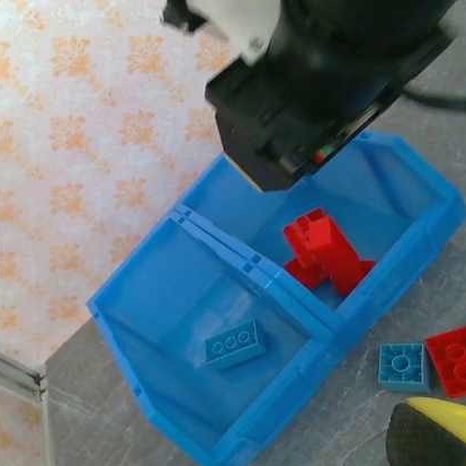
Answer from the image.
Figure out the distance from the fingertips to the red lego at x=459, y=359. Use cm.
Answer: 30.5 cm.
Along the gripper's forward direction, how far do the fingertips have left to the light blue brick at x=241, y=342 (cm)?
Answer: 29.7 cm.
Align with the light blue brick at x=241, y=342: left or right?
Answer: Right.
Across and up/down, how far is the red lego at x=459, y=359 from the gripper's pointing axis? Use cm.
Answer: Right by 20.4 cm, then down by 13.4 cm.
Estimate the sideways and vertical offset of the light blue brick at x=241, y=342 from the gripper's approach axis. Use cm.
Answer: Right by 6.7 cm, then down by 20.5 cm.
